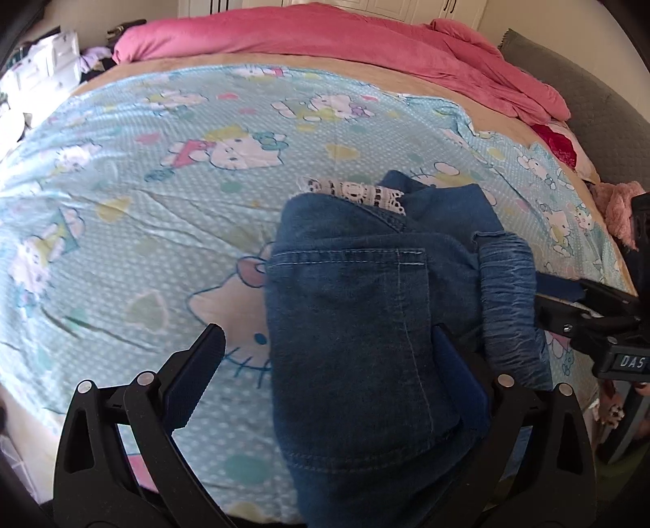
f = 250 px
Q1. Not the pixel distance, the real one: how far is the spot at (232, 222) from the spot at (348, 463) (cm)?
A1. 15.6 centimeters

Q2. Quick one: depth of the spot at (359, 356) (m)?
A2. 0.098 meters

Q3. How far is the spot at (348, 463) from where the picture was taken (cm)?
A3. 7.4 centimeters

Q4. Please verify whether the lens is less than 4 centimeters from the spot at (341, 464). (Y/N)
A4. N

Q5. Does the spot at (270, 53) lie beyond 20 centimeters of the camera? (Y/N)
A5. Y

